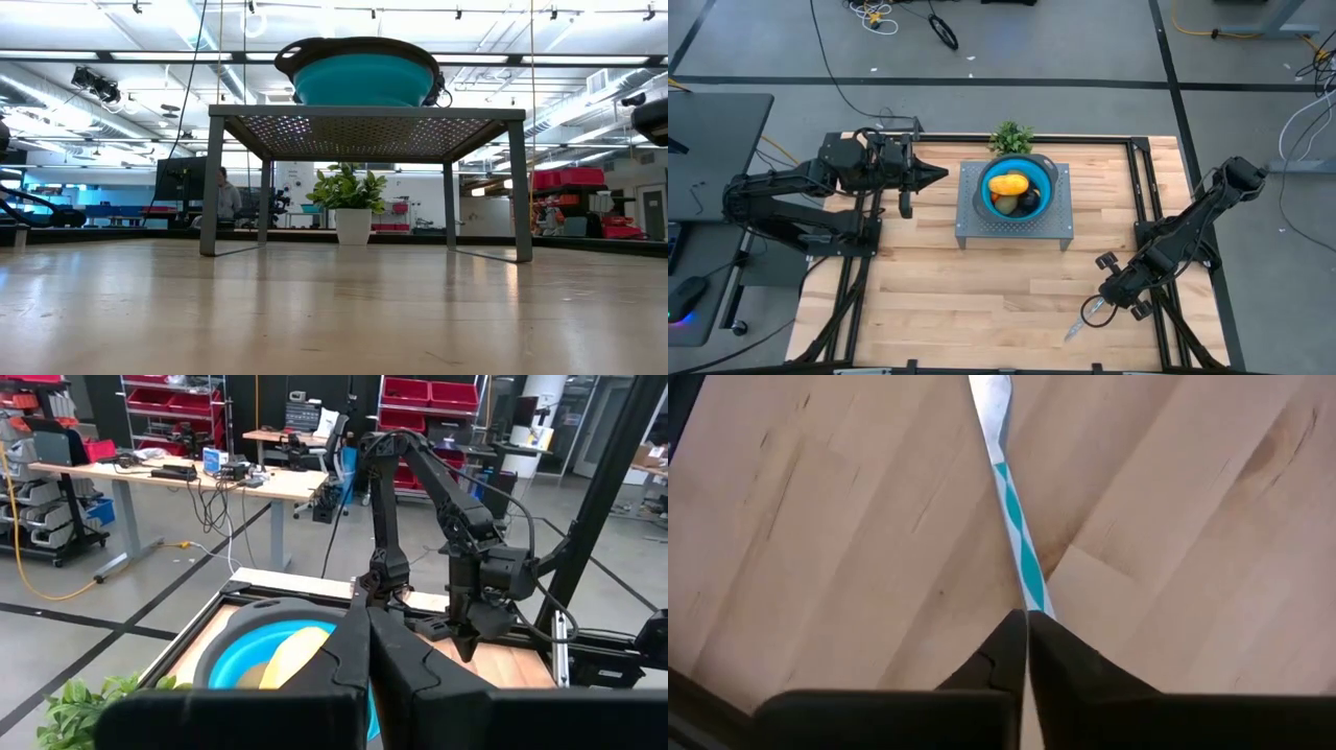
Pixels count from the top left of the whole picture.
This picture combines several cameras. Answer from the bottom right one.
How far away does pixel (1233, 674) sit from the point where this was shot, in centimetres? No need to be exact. 15 cm
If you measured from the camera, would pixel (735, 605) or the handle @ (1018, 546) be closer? the handle @ (1018, 546)
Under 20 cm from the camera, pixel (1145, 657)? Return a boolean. true
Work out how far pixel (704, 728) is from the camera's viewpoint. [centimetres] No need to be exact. 17 cm
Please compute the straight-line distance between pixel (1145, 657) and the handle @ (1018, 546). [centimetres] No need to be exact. 8 cm
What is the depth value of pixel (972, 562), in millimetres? 161 mm
